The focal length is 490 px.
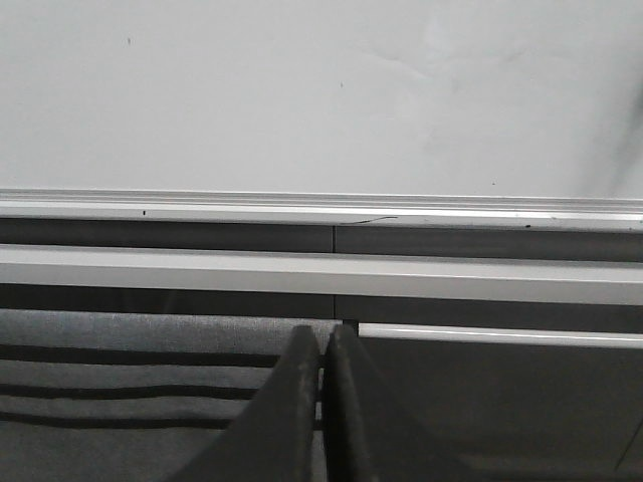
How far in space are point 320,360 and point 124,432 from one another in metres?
0.355

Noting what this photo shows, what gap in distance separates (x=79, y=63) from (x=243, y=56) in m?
0.077

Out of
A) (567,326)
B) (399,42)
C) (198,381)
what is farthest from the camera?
(198,381)

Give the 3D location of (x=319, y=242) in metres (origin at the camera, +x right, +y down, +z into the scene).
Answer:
(-0.001, 0.012, 0.280)

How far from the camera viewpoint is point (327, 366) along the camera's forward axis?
0.098 metres

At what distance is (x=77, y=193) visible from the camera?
274 mm

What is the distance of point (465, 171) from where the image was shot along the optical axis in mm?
250

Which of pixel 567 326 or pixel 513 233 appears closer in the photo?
pixel 513 233

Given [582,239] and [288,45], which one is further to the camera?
[582,239]

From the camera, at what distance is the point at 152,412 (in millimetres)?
371

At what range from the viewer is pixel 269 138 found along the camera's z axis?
246mm

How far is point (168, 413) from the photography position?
37.0cm

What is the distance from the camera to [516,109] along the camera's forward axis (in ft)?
0.757

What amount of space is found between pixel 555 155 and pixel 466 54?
0.227ft

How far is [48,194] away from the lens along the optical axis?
10.86 inches

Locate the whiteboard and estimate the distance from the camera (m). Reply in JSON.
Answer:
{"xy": [322, 91], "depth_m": 0.230}

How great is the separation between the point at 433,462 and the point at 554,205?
22.3 cm

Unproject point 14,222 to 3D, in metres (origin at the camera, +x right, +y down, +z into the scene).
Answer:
(-0.175, 0.001, 0.285)
